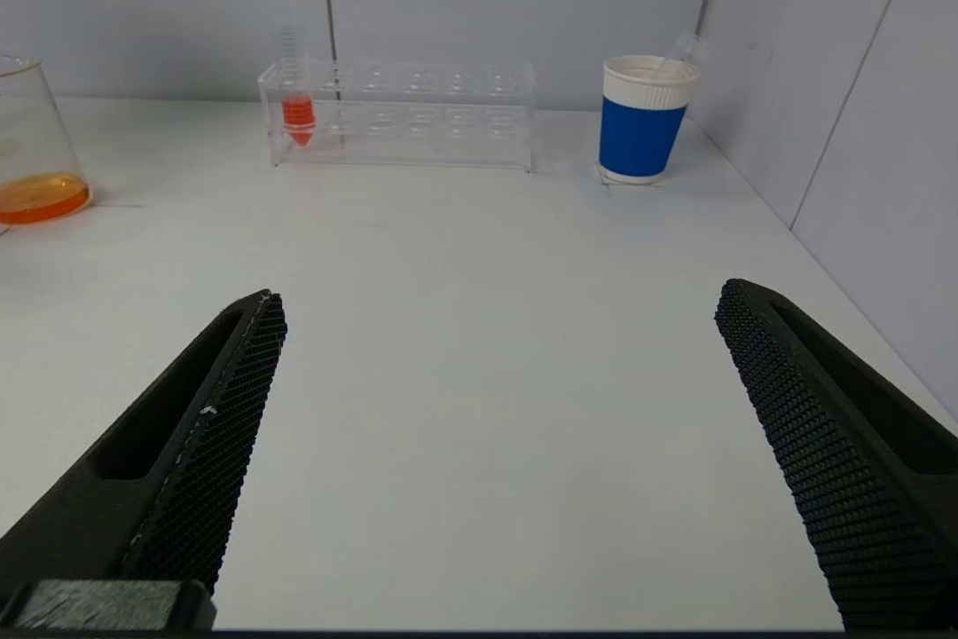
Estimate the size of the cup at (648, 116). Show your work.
Real size: about 10.9 cm
Opposite edges: (645, 183), (652, 56)
Apparent size = sqrt((652 - 645)^2 + (183 - 56)^2) = 127 px
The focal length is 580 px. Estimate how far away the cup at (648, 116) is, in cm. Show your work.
Distance from the camera = focal length * real size / apparent size = 580 * 10.9 / 127 = 49.8 cm
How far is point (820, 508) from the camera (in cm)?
8.9
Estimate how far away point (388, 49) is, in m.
0.638
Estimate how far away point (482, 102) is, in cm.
66.5
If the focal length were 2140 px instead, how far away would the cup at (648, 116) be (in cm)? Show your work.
Distance from the camera = focal length * real size / apparent size = 2140 * 10.9 / 127 = 183.7 cm
